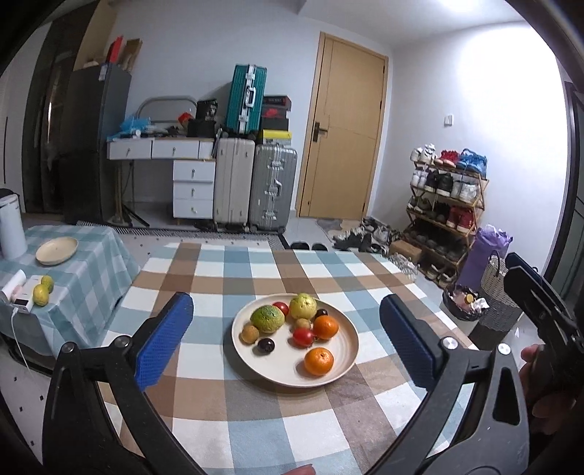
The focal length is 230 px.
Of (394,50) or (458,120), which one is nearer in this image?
(458,120)

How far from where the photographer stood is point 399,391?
0.235m

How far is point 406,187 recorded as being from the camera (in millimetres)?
2156

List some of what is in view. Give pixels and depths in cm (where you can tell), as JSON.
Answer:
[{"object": "side table", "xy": [88, 278]}, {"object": "bin", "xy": [464, 300], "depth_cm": 67.6}, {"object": "green-orange citrus", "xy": [267, 319], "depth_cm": 31.9}, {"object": "empty cream plate", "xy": [57, 250]}, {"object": "shoe rack", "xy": [445, 205], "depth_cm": 146.9}, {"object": "yellow-green guava", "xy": [303, 306], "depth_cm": 35.8}]

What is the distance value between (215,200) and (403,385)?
1762mm

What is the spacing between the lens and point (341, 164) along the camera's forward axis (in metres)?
2.463

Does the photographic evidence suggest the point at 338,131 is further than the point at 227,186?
Yes

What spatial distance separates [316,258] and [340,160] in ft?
6.806

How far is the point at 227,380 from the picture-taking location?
24.4 cm

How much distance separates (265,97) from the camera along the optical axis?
173.7 centimetres

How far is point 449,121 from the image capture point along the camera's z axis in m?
1.495

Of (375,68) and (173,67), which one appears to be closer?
(173,67)

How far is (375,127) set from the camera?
7.837 feet

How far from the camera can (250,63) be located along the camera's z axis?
5.898 ft

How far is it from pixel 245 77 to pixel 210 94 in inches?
21.55

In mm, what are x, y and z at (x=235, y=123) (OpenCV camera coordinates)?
(-404, -838, 1624)

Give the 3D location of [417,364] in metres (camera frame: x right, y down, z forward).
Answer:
(0.052, 0.054, 0.066)

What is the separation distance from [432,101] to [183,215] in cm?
262.5
